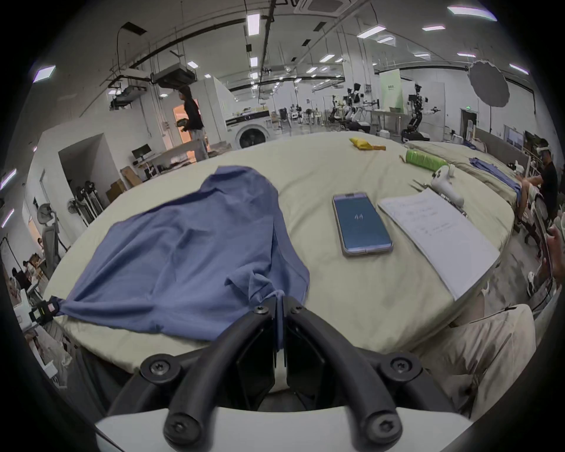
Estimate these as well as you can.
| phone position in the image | <360, 222> |
